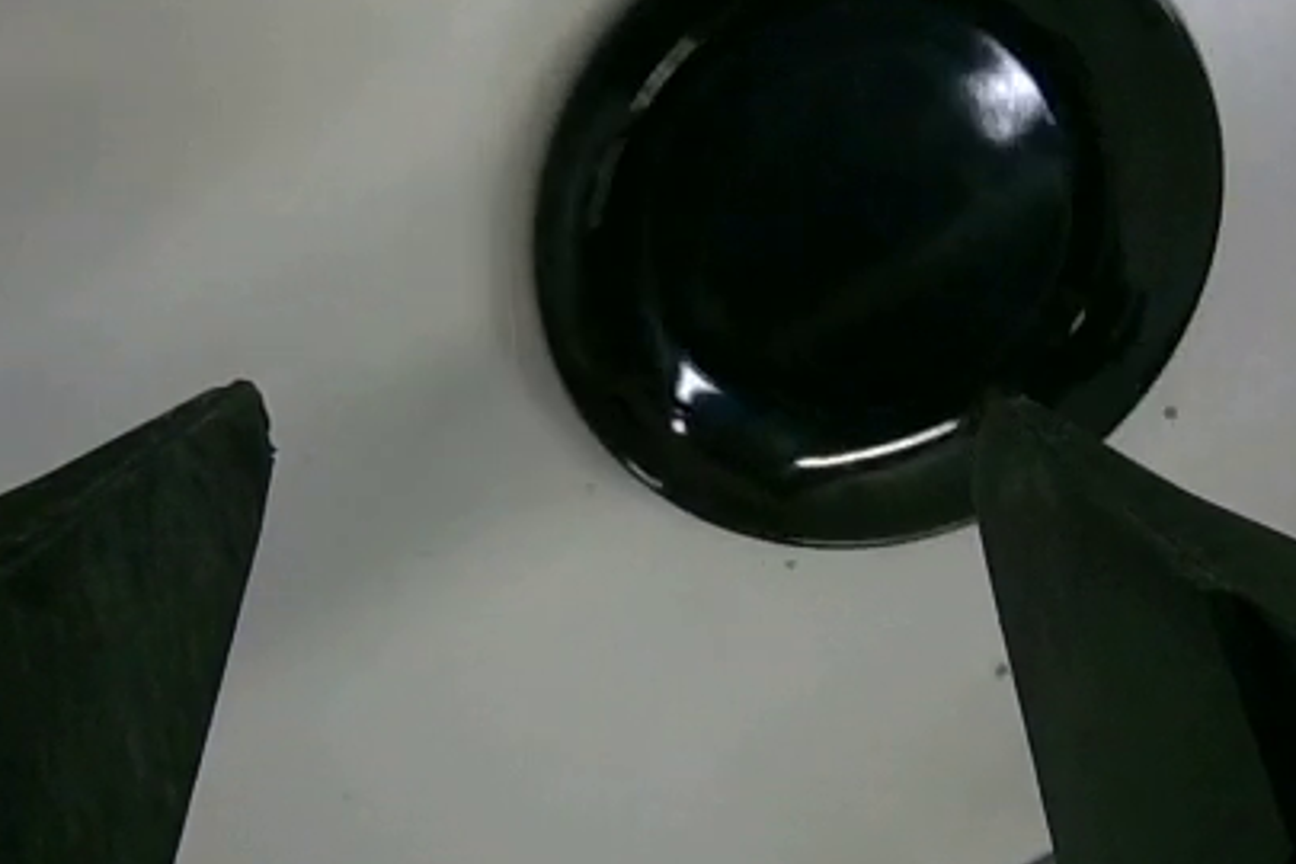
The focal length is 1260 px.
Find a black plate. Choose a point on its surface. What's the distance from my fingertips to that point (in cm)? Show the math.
Where the fingertips would meet: pixel (617, 423), depth ≈ 14.9 cm
Black plate: pixel (888, 168), depth ≈ 26.8 cm
Forward = object depth - fingertip depth = 26.8 - 14.9 = 11.9 cm
Right of the fingertips ≈ 5.2 cm
Down from the fingertips ≈ -4.0 cm
Straight-line distance = sqrt(forward^2 + right^2 + down^2) = sqrt(11.9^2 + 5.2^2 + (-4.0)^2) = 13.6 cm
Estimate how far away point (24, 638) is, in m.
0.094
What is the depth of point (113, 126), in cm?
24.6
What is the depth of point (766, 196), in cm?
26.6
